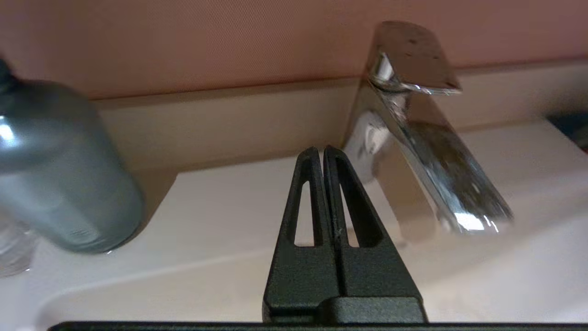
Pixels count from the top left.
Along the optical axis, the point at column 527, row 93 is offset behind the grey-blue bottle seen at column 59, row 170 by 20.8cm.
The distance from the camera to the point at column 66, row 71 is 23.9cm.
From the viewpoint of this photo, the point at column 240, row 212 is 31.5cm away.
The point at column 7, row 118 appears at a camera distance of 16.8cm.
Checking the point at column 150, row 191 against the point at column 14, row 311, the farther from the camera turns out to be the point at column 150, row 191.
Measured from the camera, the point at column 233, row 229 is 30.2cm away.
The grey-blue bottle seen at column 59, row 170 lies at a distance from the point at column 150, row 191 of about 13.0cm.
